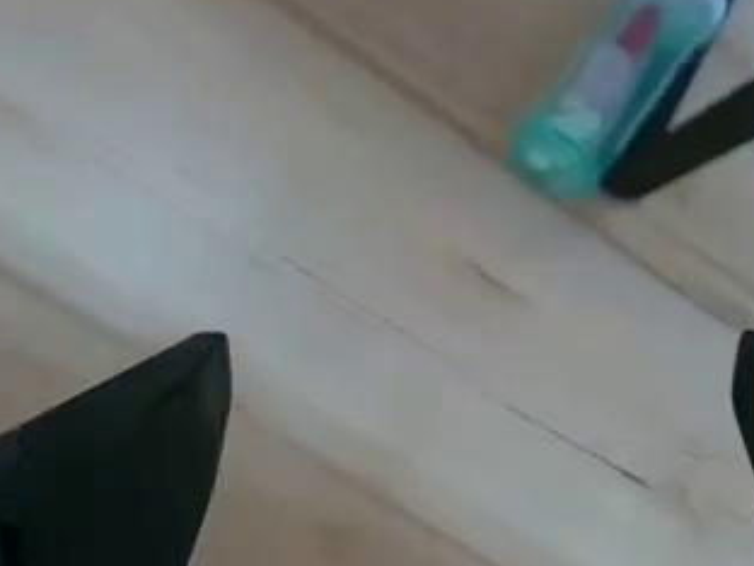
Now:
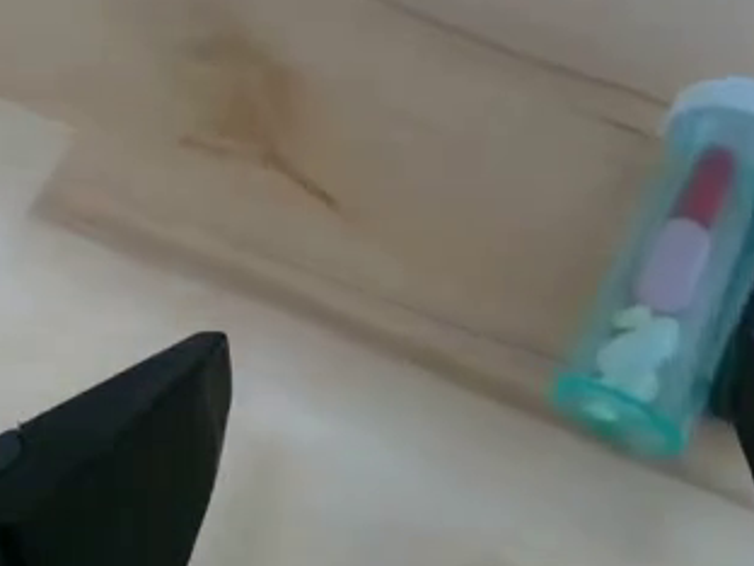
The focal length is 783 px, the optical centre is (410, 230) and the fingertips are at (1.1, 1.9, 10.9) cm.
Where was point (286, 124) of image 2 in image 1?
out of view
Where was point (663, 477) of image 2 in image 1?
[567, 215]
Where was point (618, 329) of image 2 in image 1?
[561, 110]
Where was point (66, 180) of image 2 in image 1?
out of view
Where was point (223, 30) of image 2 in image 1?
out of view
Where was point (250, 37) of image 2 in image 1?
out of view
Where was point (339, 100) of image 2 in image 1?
out of view
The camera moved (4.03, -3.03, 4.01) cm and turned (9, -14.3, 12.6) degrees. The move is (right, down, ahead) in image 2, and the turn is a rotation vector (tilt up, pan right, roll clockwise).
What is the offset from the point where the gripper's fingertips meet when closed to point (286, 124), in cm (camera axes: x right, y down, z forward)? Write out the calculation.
Match in image 1: out of view, so can't triangulate
Depth ≈ 16.0 cm
Right of the camera = (x − centre x) × depth ÷ focal length = (286 − 410) × 16.0 ÷ 783 = -2.5 cm
Down from the camera = (y − centre y) × depth ÷ focal length = (124 − 230) × 16.0 ÷ 783 = -2.2 cm
Offset = (right, down, depth) − fingertips = (-2.5, -2.2, 16.0) − (1.1, 1.9, 10.9) = (-3.6, -4.1, 5.1) cm
Would closing now pinch that exact spot? no
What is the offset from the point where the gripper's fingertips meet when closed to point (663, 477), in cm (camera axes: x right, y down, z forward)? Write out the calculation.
Match in image 1: (567, 215)
Lens distortion: small
Without the rotation = (567, 215) rotated by (-9, 14.3, -12.6) degrees = (792, 282)
Disparity in y = 282 − 477 = -195 px
Pixels from centre = 282 − 230 = 52 px
Depth = (focal length × move down − pixels from centre × move ahead) ÷ disparity = (783 × (-3.03) − 52 × 4.01) ÷ (-195) = (-2372.49 − 208.52) ÷ (-195) = -2581.01 ÷ (-195) = 13.2 cm
Right of the camera = (x − centre x) × depth ÷ focal length = (663 − 410) × 13.2 ÷ 783 = 4.3 cm
Down from the camera = (y − centre y) × depth ÷ focal length = (477 − 230) × 13.2 ÷ 783 = 4.2 cm
Offset = (right, down, depth) − fingertips = (4.3, 4.2, 13.2) − (1.1, 1.9, 10.9) = (3.2, 2.3, 2.3) cm
Would closing now pinch that exact spot? no
